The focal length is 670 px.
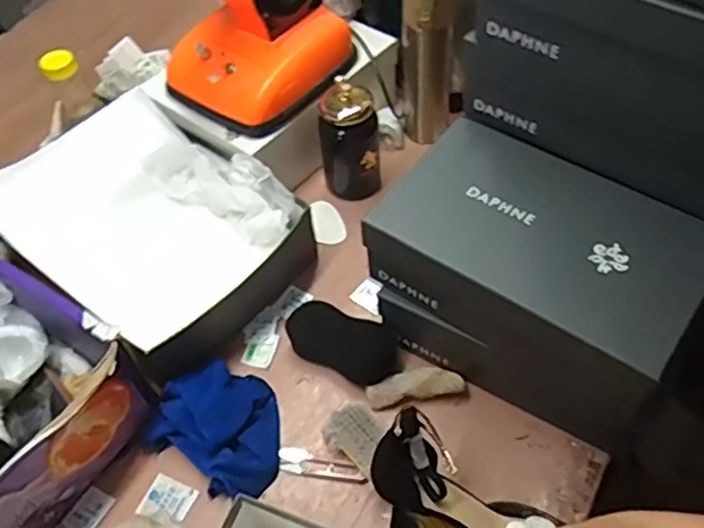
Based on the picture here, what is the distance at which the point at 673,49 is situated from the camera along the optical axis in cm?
51.7

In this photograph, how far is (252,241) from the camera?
81.6 cm

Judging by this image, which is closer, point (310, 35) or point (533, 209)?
point (533, 209)

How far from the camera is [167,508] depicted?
2.240 feet

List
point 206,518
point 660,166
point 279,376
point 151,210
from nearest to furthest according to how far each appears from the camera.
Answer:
point 660,166, point 206,518, point 279,376, point 151,210

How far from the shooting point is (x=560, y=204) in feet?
2.075

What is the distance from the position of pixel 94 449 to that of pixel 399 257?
353 millimetres

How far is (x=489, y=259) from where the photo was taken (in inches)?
23.78

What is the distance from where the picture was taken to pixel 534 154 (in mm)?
679

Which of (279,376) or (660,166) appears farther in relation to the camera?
(279,376)

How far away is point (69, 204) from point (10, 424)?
27.0cm

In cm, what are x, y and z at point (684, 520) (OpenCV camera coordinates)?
(21.2, 16.4, 41.9)

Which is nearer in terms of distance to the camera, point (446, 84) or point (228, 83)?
point (228, 83)

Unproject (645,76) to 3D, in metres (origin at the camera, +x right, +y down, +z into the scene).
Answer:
(0.243, -0.155, 0.551)

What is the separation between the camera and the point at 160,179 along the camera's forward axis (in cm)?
85.8

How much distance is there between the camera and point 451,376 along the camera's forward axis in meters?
0.725

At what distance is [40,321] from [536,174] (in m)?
0.554

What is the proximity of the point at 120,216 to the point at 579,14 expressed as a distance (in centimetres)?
57.6

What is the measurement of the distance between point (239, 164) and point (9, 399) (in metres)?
0.367

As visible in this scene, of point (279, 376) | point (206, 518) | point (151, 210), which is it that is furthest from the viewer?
point (151, 210)

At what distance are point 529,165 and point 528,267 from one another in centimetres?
12.6

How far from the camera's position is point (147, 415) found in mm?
715

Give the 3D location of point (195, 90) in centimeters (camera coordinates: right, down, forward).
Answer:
(-19.9, -22.2, 86.5)
